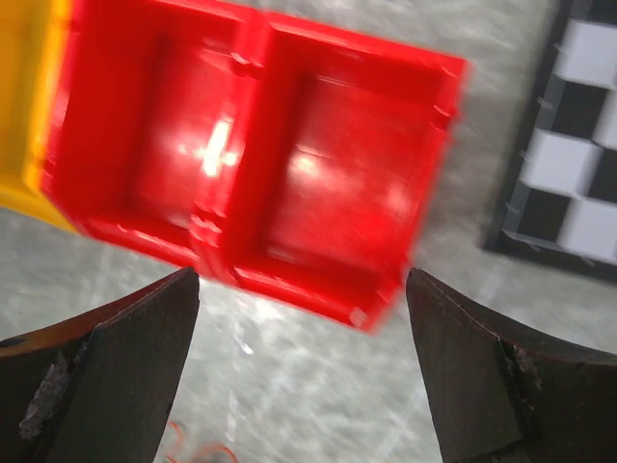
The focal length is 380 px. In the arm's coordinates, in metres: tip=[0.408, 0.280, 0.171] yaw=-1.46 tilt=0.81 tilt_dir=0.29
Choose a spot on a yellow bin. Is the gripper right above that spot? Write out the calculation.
Yellow bin: pixel (33, 24)
Going straight down, the gripper lands at: (348, 238)
Offset right in the image ≈ -0.266 m
Offset up in the image ≈ 0.179 m
Image right, in the arm's axes = (cos(yaw), sin(yaw)) = (cos(-1.46), sin(-1.46)) = (0.111, -0.994)
Image up, in the arm's axes = (-sin(yaw), cos(yaw)) = (0.994, 0.111)
Move = offset right × image right + offset up × image up = -0.266 × (0.111, -0.994) + 0.179 × (0.994, 0.111) = (0.148, 0.284) m
New position = tip + move = (0.408, 0.280) + (0.148, 0.284) = (0.556, 0.564) m
Length of the move = √(0.148² + 0.284²) = 0.320 m
Lined up (within 0.02 m)? 0.320 ≥ 0.02, so no
